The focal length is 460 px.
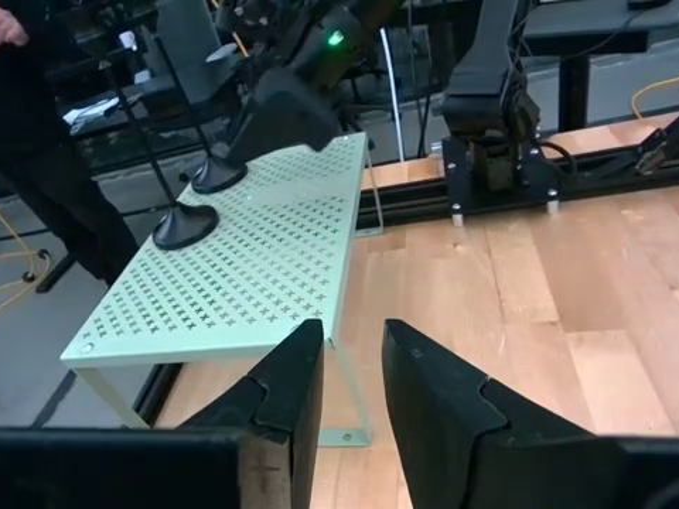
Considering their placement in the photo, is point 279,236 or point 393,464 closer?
point 393,464

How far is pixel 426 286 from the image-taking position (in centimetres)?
49.8

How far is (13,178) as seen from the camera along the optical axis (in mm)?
1561

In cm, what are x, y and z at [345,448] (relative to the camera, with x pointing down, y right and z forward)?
(15.7, 0.5, 36.7)

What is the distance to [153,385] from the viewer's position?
1.483 feet

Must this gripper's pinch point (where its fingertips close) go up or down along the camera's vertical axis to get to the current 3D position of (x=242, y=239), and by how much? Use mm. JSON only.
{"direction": "up", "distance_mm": 33}

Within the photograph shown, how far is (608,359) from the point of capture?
37.7cm

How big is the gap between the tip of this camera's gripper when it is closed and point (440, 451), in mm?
42

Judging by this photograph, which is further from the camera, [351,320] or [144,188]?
[144,188]

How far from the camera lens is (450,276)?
1.643 ft

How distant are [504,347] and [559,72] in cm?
131.4

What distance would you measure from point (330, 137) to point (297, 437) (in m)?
0.295

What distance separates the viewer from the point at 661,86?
260.4 centimetres

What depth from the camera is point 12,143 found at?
1439 millimetres

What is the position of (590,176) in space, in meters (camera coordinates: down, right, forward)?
(-0.091, 0.289, 0.548)

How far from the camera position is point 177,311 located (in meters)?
0.343

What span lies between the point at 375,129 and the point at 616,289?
8.977ft

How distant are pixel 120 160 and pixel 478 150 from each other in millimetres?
3720

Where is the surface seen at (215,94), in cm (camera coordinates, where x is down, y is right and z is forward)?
(-64.9, -50.2, 182.4)

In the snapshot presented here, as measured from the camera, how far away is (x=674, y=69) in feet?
8.931

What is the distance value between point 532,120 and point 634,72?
114.66 inches

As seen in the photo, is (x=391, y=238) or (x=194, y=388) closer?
(x=194, y=388)

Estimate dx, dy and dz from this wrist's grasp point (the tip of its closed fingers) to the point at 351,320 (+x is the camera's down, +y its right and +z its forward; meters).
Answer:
(0.049, 0.009, 0.375)

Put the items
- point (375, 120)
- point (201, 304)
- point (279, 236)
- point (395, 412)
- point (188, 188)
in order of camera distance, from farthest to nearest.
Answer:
point (375, 120), point (188, 188), point (279, 236), point (201, 304), point (395, 412)

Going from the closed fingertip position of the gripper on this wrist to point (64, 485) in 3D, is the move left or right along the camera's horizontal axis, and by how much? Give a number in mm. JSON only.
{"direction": "left", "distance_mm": 24}

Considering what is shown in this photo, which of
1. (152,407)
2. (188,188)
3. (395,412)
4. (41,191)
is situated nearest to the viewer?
(395,412)

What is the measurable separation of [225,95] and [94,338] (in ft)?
5.696
